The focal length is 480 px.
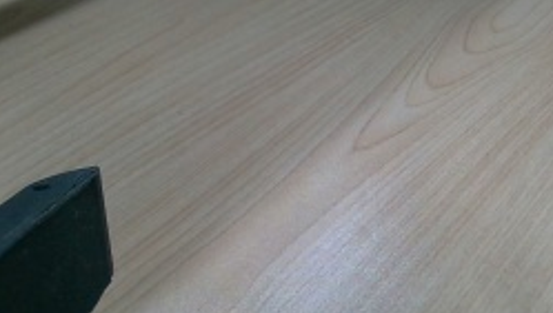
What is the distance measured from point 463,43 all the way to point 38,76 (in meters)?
0.192

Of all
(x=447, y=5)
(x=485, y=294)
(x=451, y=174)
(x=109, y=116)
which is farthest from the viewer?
(x=447, y=5)

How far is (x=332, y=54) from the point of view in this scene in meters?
0.211

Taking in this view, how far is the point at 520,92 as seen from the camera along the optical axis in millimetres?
180

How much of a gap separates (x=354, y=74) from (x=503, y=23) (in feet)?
0.251

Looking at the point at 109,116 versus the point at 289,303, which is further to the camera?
the point at 109,116

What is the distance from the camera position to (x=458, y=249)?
13.6 centimetres

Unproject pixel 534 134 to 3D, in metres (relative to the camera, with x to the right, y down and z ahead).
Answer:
(0.089, -0.008, 0.164)

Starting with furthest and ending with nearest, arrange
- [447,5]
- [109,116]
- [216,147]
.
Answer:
1. [447,5]
2. [109,116]
3. [216,147]

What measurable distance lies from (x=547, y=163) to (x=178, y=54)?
159mm

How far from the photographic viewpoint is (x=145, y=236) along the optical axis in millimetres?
152

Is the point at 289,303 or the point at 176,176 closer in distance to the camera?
the point at 289,303

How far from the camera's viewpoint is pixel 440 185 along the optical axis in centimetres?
15.3

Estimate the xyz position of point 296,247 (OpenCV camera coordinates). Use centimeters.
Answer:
(0.6, 2.7, 14.3)

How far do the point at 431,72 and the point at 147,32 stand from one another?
0.140 m

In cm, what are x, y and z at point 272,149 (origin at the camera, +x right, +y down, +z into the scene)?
(-0.1, -0.2, 17.3)

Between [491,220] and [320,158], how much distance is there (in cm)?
5.8

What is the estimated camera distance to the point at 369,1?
0.241m

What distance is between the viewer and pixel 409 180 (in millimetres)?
155

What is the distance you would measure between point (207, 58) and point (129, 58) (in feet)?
0.124

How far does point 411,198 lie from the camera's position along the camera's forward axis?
0.150m

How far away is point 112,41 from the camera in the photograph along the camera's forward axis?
240mm

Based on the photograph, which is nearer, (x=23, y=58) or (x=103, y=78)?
(x=103, y=78)
